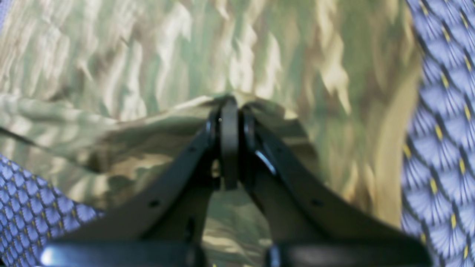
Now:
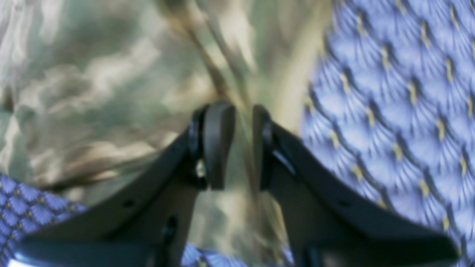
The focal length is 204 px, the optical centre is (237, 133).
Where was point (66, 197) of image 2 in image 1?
hidden
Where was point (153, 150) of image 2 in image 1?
hidden
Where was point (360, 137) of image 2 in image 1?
[458, 184]
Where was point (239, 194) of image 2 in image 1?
hidden
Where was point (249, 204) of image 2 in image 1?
hidden
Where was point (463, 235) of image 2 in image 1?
out of view
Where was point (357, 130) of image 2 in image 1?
[455, 177]
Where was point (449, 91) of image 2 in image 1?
out of view
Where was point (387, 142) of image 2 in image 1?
out of view
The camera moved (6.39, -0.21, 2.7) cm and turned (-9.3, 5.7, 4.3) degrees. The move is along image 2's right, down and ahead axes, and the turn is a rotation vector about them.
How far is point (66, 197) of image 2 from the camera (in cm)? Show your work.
Same point in image 1: hidden, so can't triangulate
Depth ~ 18.8 cm
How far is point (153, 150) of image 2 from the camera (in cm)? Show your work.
Same point in image 1: hidden, so can't triangulate
Depth ~ 16.8 cm
